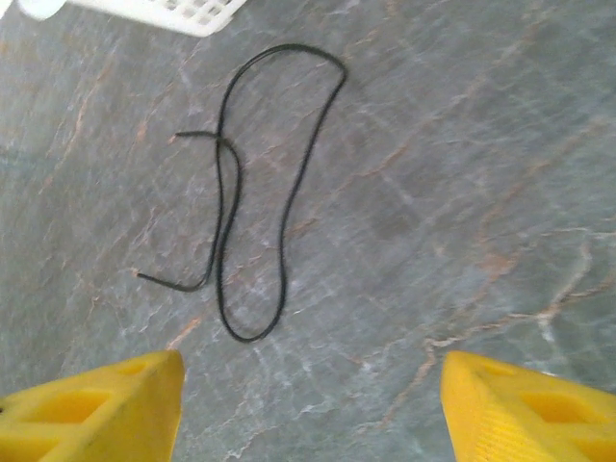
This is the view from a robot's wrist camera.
* **the white basket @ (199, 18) horizontal offset from tool tip:** 7.8cm to the left.
* **Vertical direction from the tool axis to the white basket in wrist view:** Up.
* **end effector to the white basket axial:** 22.8cm.
